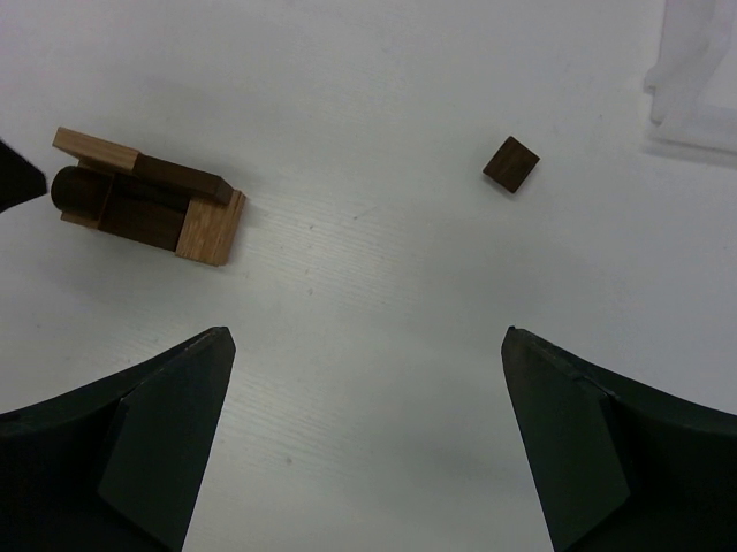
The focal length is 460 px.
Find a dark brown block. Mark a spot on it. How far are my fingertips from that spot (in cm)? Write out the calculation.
Where the fingertips would meet: pixel (364, 337), depth ≈ 14.9 cm
Dark brown block: pixel (513, 161), depth ≈ 34.4 cm
Forward = object depth - fingertip depth = 34.4 - 14.9 = 19.5 cm
Right of the fingertips ≈ 11.3 cm
Down from the fingertips ≈ -10.6 cm
Distance = √(forward² + right² + down²) = √(19.5² + 11.3² + (-10.6)²) = 24.9 cm
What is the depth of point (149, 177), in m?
0.30
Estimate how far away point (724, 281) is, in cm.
35.2
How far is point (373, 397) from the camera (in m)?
0.35
